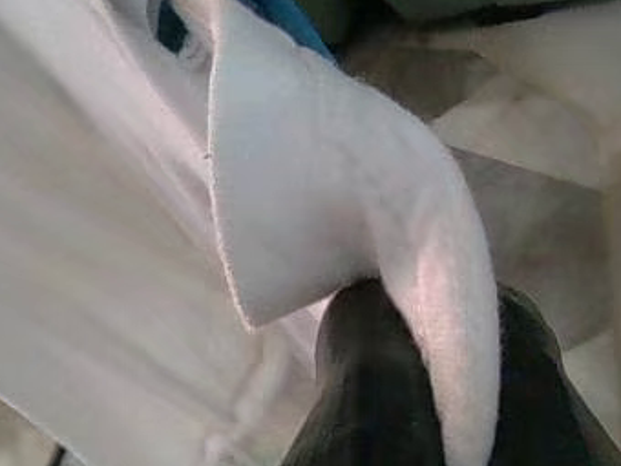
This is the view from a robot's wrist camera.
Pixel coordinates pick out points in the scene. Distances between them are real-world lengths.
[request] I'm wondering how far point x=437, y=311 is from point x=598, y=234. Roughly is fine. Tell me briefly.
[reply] Best guess: 863 millimetres.
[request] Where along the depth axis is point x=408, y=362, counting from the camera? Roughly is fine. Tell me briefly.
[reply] Roughly 65 millimetres from the viewpoint.
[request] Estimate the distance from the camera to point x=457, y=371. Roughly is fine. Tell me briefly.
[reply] Maybe 62 millimetres.
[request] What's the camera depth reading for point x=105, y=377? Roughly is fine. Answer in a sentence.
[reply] The depth is 738 millimetres.
